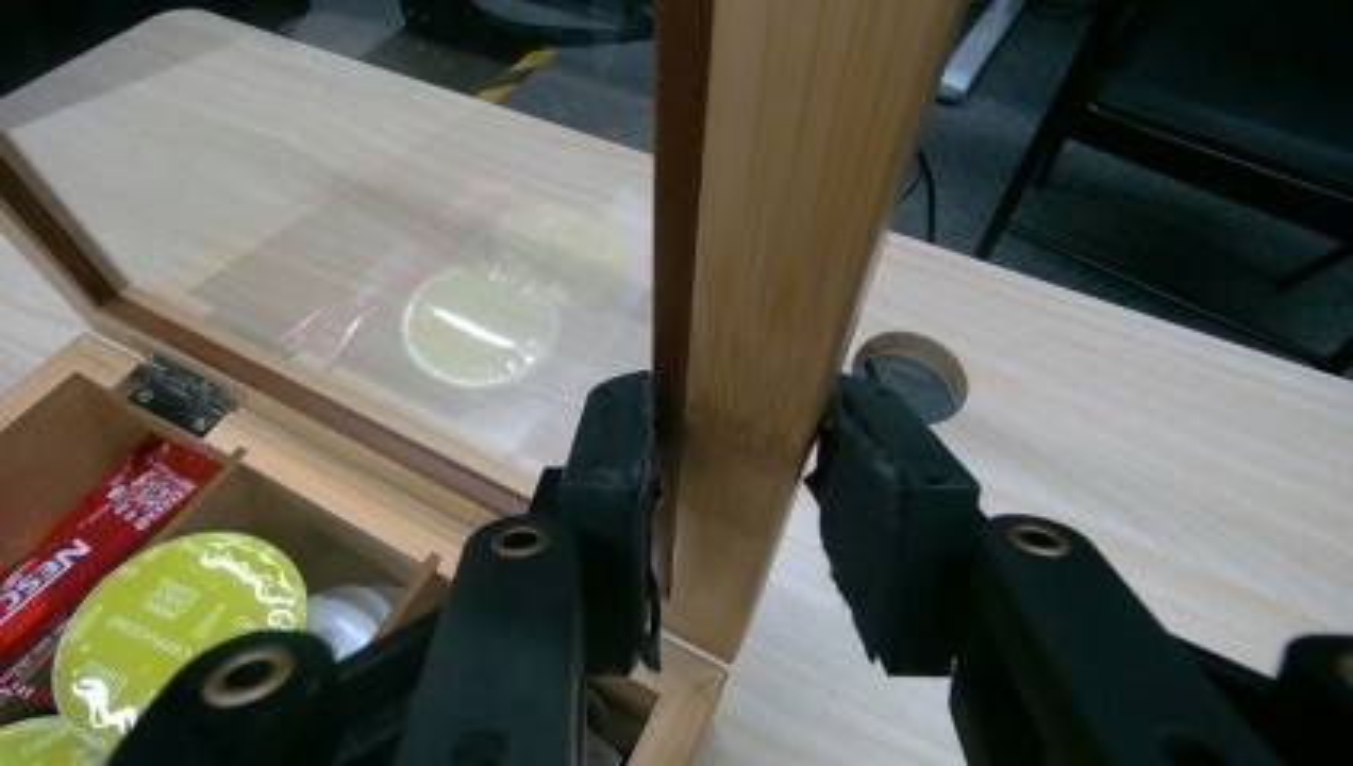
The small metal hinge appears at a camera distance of 8 inches.
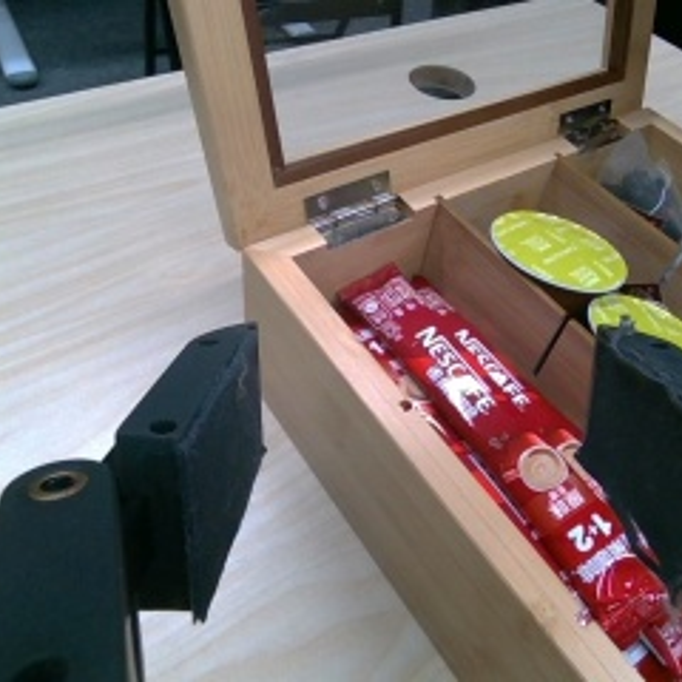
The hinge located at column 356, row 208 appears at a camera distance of 9 inches.
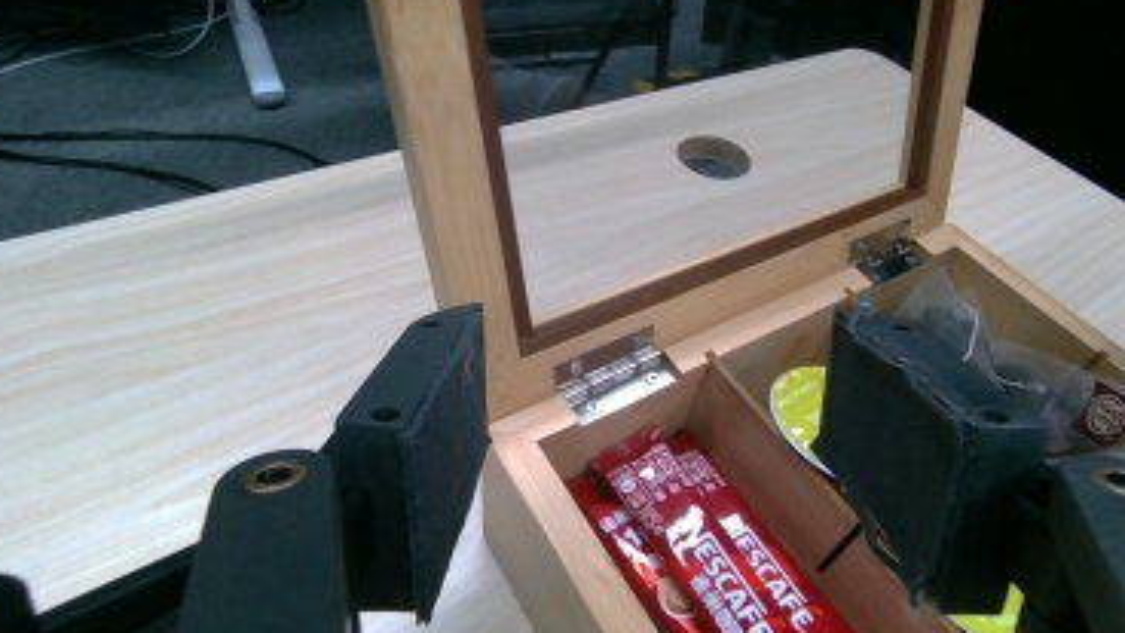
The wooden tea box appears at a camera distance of 10 inches.
